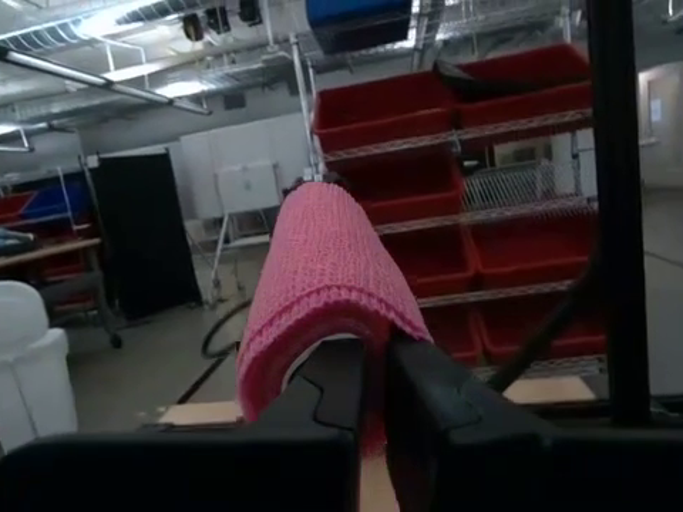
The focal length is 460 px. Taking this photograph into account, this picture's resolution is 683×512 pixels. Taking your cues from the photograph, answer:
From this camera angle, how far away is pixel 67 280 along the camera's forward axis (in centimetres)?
377.3

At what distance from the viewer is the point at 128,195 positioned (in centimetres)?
459.0

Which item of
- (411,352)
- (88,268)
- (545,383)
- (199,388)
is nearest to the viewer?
(411,352)

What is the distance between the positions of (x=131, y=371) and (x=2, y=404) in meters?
1.074

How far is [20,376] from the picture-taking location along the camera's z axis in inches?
91.68

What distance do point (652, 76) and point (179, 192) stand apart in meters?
5.118

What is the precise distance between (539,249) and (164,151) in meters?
4.140

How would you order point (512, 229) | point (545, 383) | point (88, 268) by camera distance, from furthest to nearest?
point (88, 268), point (512, 229), point (545, 383)

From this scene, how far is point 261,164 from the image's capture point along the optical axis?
201.34 inches

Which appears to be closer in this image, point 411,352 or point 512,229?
point 411,352

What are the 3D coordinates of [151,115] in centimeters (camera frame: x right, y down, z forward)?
(-219.8, -161.9, 525.9)

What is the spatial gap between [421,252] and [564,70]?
0.924 metres

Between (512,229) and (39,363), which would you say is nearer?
(512,229)

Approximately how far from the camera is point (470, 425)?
0.195 feet

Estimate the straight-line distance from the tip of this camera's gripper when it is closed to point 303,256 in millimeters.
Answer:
27

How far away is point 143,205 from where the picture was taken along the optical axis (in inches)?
184.47

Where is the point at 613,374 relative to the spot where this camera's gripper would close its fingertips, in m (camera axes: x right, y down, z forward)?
(0.340, 0.132, 0.482)

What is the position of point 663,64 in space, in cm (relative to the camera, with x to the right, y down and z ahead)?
(321.8, -191.2, 466.5)

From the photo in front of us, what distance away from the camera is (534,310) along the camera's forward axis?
1995 millimetres

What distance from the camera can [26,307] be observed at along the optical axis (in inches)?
88.28

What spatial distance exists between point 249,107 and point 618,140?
208.23 inches

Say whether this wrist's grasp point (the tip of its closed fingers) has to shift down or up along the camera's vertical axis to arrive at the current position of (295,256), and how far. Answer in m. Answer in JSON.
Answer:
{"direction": "up", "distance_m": 0.020}

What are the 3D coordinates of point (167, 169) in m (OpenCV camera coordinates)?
(-1.882, -0.927, 4.917)

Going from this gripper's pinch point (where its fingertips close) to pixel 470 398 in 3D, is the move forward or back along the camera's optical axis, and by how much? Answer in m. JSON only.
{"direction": "back", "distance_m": 0.043}

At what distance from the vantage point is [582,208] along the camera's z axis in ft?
6.775

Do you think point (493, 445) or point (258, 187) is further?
point (258, 187)

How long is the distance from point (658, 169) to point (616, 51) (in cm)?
530.0
